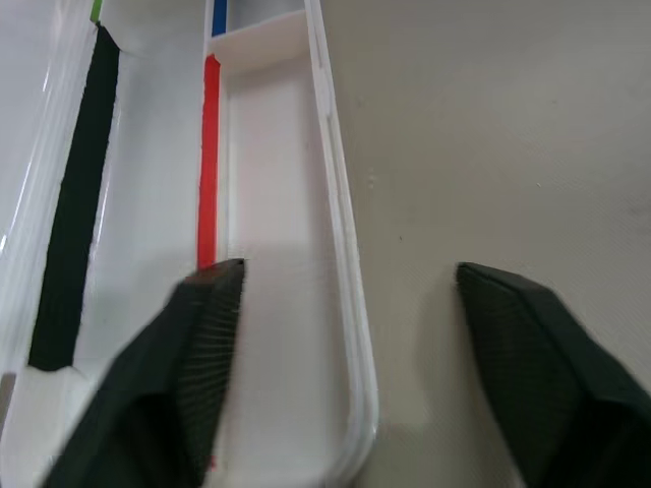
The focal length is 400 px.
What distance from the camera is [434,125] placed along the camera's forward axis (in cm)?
11.6

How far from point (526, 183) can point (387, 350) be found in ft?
0.189

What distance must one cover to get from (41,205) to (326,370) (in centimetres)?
9.5

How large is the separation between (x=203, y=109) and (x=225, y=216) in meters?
0.037

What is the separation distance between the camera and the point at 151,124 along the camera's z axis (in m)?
0.139

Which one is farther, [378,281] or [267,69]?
[267,69]

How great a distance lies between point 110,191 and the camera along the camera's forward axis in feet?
0.428

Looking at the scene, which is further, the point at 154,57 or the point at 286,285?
the point at 154,57

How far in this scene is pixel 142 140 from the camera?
5.40 inches

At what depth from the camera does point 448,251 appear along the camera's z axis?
101mm

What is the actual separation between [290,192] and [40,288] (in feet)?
0.243

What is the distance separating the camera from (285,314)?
0.346ft

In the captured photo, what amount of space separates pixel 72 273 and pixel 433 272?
0.333 ft

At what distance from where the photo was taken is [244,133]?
0.131 metres

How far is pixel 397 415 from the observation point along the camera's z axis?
0.087 metres

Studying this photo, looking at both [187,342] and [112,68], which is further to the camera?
[112,68]

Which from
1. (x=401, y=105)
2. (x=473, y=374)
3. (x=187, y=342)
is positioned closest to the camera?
(x=187, y=342)

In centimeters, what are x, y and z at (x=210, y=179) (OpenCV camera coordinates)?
(-3.6, -2.0, 12.3)

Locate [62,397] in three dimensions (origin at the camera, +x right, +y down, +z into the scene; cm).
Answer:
(-6.6, 3.9, 10.0)

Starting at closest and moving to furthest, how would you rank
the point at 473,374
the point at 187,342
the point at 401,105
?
1. the point at 187,342
2. the point at 473,374
3. the point at 401,105

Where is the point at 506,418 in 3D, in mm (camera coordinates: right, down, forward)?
(35, 34, 77)

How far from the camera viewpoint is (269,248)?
0.115 metres

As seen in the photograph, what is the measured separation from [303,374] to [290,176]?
2.31 inches
